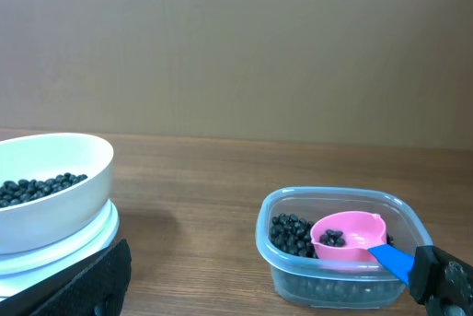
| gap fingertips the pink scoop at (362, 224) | 24.8cm |
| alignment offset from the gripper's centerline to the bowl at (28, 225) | left 21.6cm, then down 9.5cm |
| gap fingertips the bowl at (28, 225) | 27.0cm |
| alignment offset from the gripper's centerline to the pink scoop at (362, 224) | right 9.2cm, then down 13.5cm |
